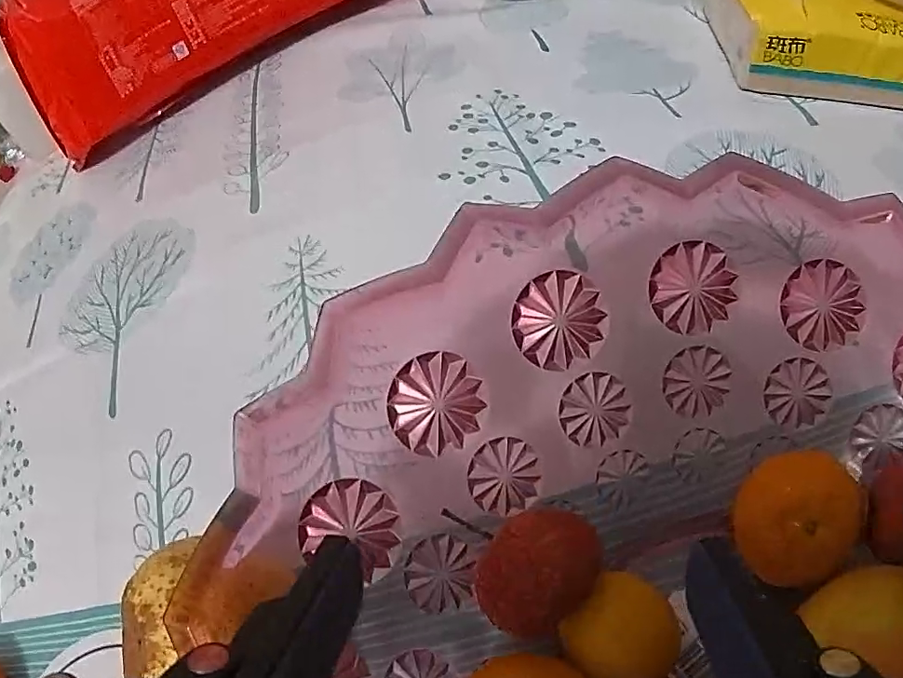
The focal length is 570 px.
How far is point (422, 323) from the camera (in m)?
0.152
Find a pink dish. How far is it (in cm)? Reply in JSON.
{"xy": [426, 300], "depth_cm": 15.1}
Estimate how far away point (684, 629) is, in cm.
16.1
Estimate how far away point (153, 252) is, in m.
0.262
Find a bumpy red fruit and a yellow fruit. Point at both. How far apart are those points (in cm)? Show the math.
Bumpy red fruit: pixel (537, 572), depth ~ 14.0 cm
Yellow fruit: pixel (618, 645), depth ~ 13.5 cm
Difference across the image ~ 2.8 cm
Depth difference = 14.0 - 13.5 = 0.5 cm
Total distance = sqrt(difference across the image**2 + depth difference**2) = sqrt(2.8**2 + 0.5**2) = 2.8 cm
